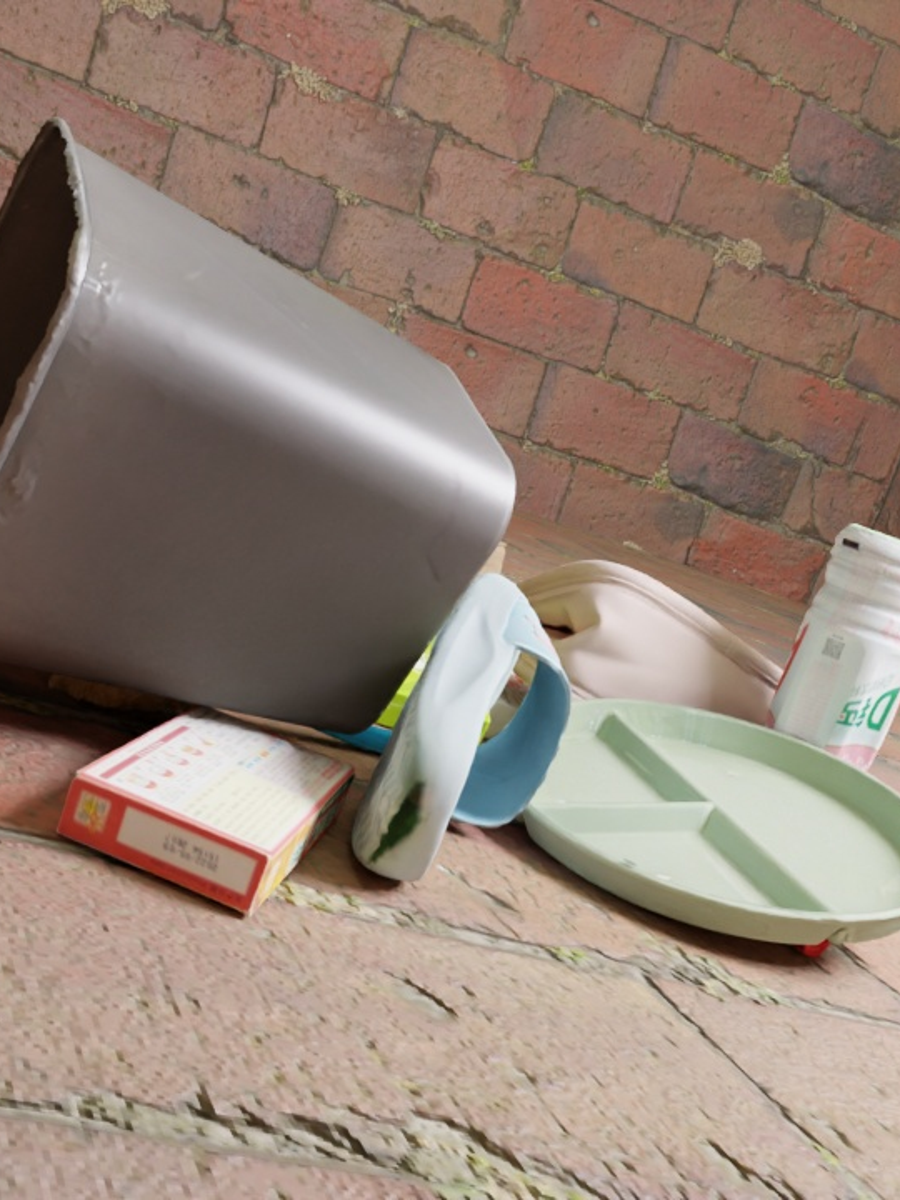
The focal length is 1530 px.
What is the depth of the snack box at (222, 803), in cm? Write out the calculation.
Edge pixels: (77, 770), (296, 865)
Physical span across the view: about 9.4 cm
Apparent span = sqrt((296 - 77)^2 + (865 - 770)^2) = 239 px
Depth = focal length * physical span / apparent span = 1530 * 9.4 / 239 = 60.2 cm
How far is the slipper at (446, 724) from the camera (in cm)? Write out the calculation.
Edge pixels: (518, 588), (380, 877)
Physical span across the view: about 14.6 cm
Apparent span = sqrt((518 - 380)^2 + (877 - 588)^2) = 320 px
Depth = focal length * physical span / apparent span = 1530 * 14.6 / 320 = 69.8 cm
